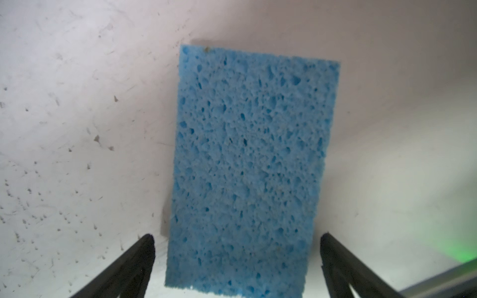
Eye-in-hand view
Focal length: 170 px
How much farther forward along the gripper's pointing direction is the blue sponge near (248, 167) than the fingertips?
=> About 0.7 centimeters.
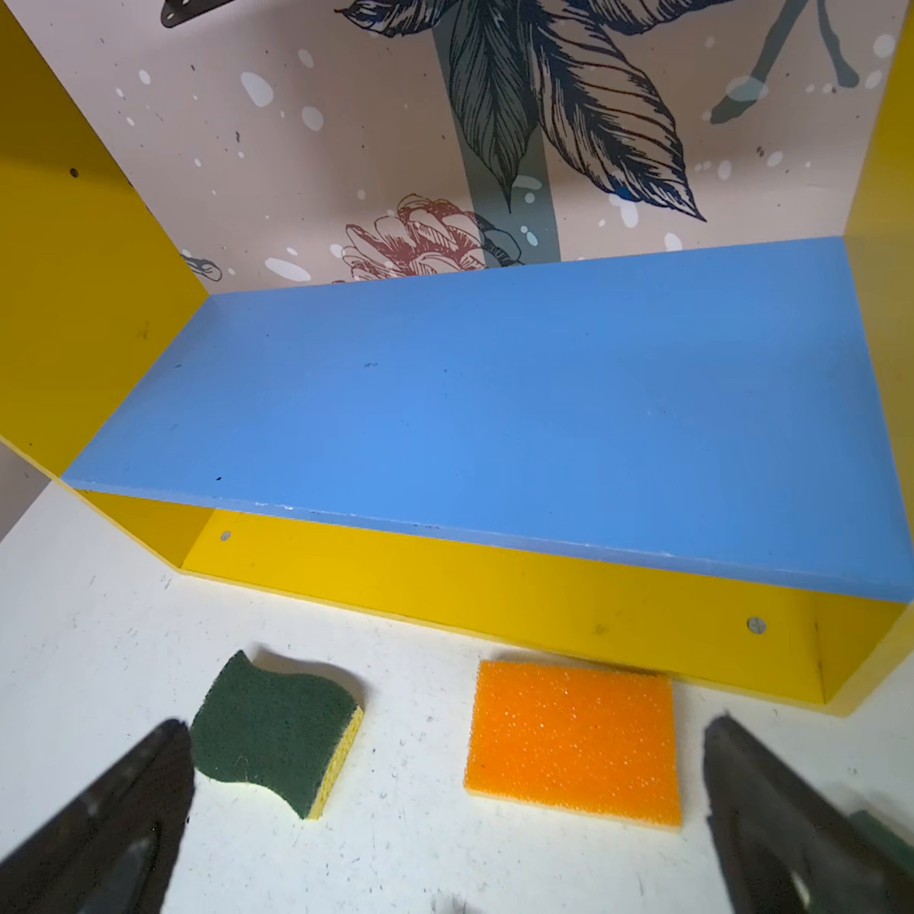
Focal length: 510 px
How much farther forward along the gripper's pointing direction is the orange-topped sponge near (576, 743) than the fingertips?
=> About 12.8 centimeters.
